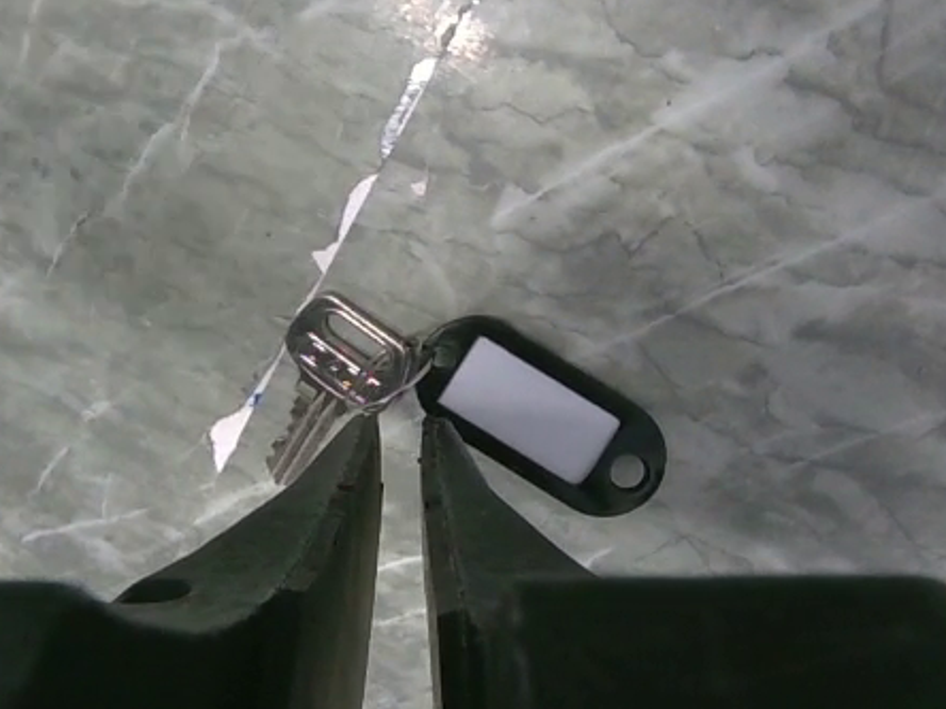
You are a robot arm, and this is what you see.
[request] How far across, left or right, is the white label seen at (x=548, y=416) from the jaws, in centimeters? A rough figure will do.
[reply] 3 cm to the right
